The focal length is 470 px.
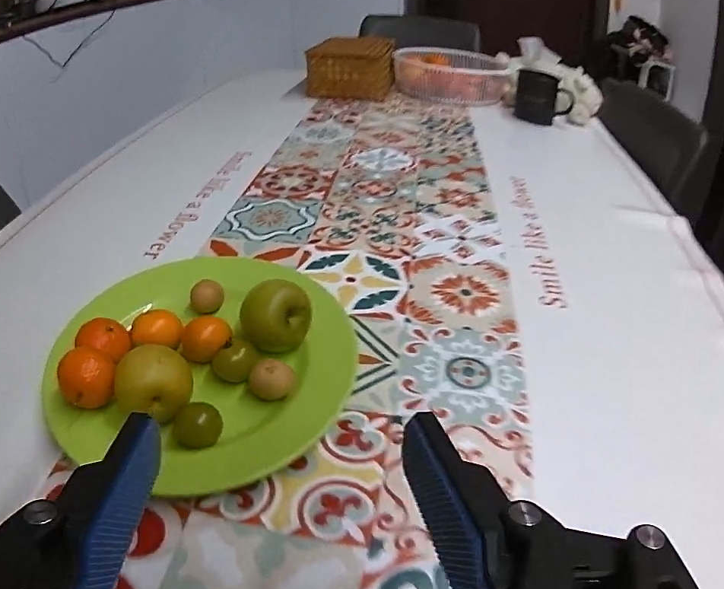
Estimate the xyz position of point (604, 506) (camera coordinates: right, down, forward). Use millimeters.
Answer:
(158, 129, 246)

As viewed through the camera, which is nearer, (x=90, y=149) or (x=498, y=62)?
(x=498, y=62)

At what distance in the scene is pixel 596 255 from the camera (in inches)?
18.39

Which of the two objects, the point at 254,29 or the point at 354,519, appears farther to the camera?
the point at 254,29

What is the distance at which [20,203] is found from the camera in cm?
98.4

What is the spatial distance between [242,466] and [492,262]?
0.305 metres

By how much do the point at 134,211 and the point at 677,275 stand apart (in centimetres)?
63.9

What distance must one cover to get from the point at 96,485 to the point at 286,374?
8.09 inches

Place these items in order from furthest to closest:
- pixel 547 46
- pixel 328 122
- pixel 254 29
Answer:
pixel 547 46 → pixel 254 29 → pixel 328 122

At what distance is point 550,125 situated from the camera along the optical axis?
32.75 inches

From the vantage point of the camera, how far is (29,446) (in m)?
0.247

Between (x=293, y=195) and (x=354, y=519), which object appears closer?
(x=354, y=519)

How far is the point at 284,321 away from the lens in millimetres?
307

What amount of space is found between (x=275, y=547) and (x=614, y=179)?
0.690 m

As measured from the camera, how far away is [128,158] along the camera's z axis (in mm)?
643

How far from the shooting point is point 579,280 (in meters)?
0.429

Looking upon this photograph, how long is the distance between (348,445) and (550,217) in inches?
15.24

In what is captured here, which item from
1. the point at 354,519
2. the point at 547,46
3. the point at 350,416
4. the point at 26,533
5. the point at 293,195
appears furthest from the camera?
the point at 547,46

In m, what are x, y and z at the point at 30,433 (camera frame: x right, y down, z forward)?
(-0.225, 0.099, 0.256)

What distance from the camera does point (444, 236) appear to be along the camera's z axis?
1.559 ft

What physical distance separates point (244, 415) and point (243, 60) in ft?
6.530

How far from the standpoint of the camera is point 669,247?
497 mm

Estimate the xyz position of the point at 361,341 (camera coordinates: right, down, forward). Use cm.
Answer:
(0.0, 3.5, 35.1)
